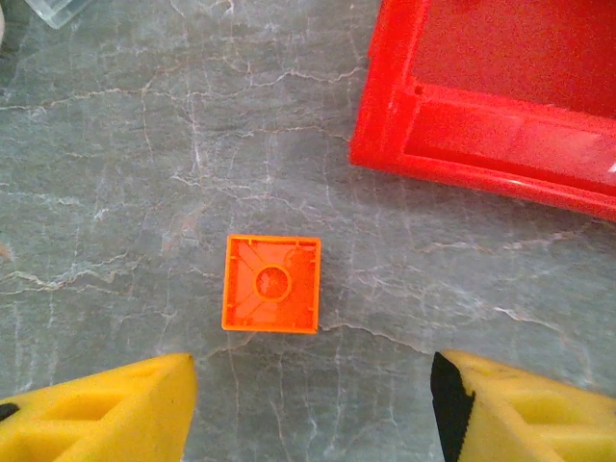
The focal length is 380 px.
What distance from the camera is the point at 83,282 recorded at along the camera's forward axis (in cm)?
14.1

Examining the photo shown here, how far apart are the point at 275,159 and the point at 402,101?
6.0cm

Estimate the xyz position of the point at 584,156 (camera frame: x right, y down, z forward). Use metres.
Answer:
(0.078, -0.021, 0.103)

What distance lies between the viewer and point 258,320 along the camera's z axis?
0.13m

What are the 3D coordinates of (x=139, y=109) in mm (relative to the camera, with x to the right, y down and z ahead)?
(-65, -49, 149)

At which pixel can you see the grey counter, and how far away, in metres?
(115, 192), 0.145 metres

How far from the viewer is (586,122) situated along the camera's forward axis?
0.327 ft

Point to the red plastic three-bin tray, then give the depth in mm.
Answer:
(385, 115), 104 mm

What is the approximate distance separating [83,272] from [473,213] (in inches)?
5.86

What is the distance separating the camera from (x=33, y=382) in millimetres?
136

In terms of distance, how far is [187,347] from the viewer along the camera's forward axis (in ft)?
0.45

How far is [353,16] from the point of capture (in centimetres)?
15.4

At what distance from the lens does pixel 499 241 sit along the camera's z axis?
14.2 centimetres

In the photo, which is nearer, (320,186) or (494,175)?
(494,175)

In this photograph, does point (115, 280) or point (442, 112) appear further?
point (115, 280)

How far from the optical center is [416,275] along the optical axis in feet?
0.46

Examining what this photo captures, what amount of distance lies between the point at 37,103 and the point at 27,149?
1.9 centimetres

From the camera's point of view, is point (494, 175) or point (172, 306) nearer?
point (494, 175)

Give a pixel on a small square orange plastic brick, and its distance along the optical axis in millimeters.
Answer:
(272, 283), 129 millimeters

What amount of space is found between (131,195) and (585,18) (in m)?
0.19
